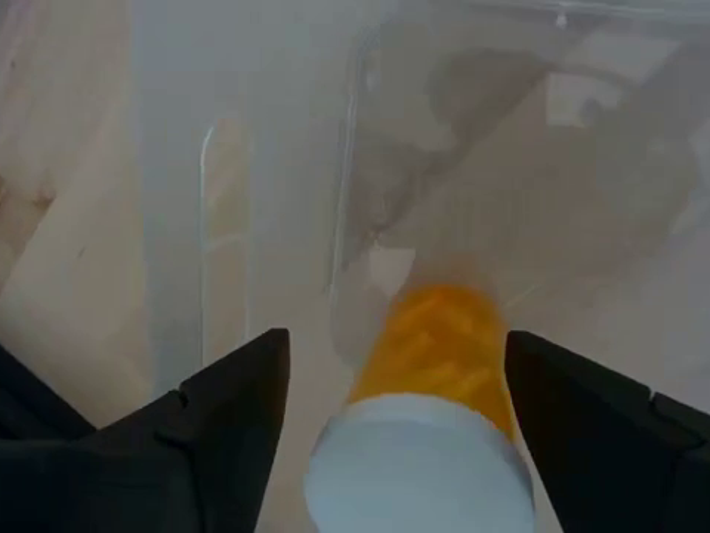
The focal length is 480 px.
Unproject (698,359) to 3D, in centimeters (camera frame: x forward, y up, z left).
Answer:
(14.6, -2.9, -10.7)

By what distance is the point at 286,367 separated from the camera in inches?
4.18

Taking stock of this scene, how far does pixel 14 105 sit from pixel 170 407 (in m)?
0.15

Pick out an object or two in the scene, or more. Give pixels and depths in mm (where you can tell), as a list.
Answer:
- eighth bottle (429, 400): 91 mm
- clear bin (593, 176)

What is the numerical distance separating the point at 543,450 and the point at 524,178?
80mm

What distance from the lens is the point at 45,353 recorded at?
20.1cm

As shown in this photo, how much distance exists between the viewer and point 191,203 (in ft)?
0.54

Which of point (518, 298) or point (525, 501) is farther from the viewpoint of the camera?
point (518, 298)

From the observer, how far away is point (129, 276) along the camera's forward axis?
179 millimetres

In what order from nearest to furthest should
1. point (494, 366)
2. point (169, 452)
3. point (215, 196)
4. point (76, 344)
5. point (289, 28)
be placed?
point (169, 452) < point (494, 366) < point (289, 28) < point (215, 196) < point (76, 344)

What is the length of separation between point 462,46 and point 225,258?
0.331 ft

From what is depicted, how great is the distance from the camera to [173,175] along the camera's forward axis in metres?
0.16

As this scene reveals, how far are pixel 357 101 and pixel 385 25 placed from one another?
21mm

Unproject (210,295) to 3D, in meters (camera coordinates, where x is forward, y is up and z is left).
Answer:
(0.174, -0.011, 0.052)

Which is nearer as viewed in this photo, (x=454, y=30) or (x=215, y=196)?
(x=454, y=30)

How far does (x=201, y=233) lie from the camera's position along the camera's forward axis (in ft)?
0.55

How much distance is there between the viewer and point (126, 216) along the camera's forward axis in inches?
6.70

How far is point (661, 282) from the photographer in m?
0.14
